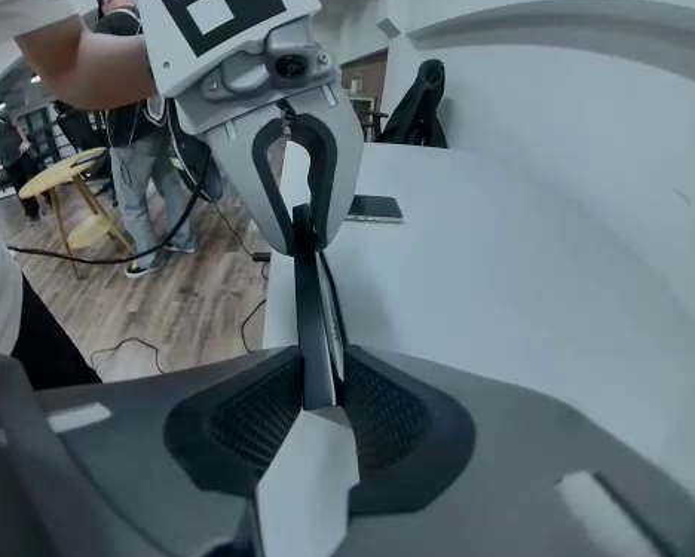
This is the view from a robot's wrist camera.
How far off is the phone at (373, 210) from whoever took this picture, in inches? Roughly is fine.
13 inches.
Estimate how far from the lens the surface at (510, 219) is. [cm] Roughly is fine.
36 centimeters.
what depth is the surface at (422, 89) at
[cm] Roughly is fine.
108 centimeters.
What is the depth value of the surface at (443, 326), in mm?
213 millimeters.
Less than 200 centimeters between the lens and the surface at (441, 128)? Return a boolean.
True
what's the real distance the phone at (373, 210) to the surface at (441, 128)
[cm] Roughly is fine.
155 centimeters.
